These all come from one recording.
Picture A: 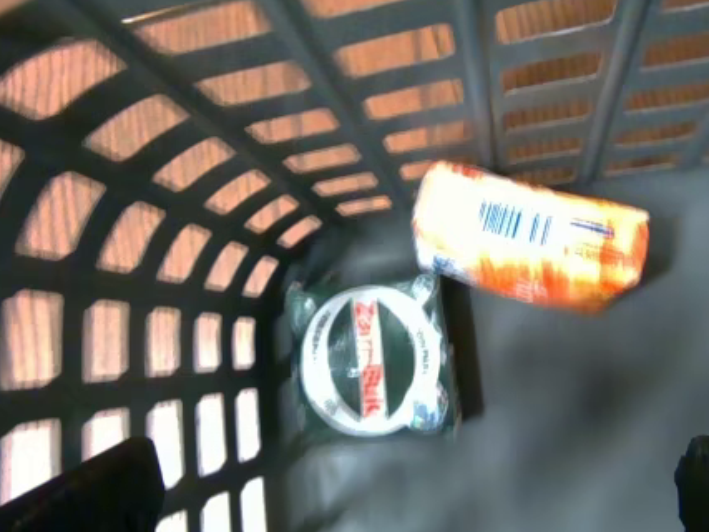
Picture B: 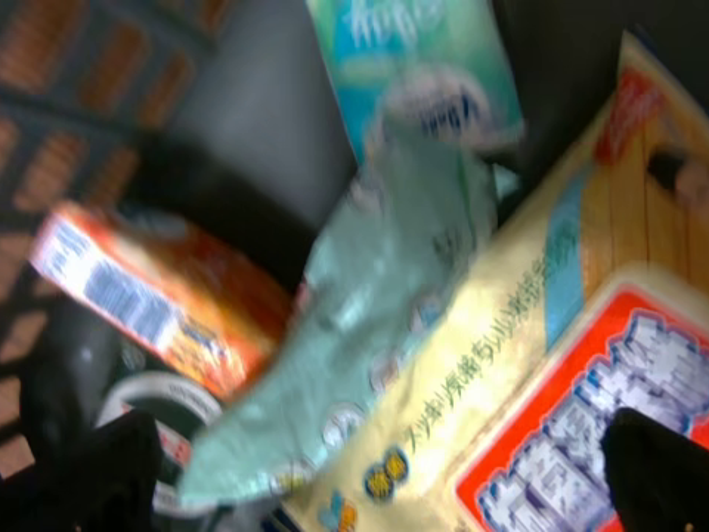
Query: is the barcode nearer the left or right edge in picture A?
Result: right
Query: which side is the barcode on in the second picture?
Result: left
